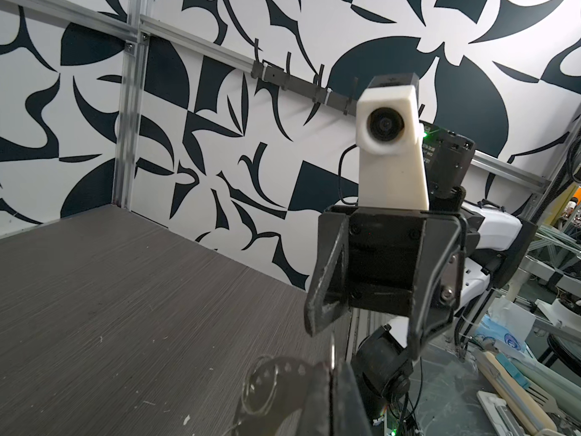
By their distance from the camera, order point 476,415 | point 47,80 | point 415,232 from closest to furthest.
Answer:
point 415,232, point 476,415, point 47,80

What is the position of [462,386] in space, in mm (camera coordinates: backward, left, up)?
(-578, -386, -353)

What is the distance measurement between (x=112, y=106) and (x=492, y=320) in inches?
45.72

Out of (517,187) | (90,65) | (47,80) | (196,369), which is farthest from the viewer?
(90,65)

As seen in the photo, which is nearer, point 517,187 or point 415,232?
point 415,232

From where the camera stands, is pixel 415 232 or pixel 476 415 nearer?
pixel 415 232

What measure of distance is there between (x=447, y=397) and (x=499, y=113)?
582 mm

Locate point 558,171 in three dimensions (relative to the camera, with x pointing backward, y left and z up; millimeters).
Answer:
(-535, -580, 95)

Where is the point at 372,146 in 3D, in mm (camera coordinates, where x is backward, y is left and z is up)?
(-166, -51, 41)

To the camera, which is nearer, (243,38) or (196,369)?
(196,369)

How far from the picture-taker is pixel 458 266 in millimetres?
161

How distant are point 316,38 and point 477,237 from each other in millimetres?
554

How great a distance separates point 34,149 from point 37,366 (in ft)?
1.44

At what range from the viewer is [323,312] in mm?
145

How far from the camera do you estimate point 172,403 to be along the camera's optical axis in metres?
0.43

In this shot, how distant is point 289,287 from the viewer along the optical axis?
74.1 cm

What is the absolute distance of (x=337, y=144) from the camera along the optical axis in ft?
2.25

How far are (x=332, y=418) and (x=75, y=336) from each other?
1.822 feet

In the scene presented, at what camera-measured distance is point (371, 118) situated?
160 millimetres

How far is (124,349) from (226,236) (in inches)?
15.89

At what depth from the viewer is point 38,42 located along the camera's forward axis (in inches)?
23.84

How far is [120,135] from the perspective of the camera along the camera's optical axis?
83.5 cm

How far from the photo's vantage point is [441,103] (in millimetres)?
592
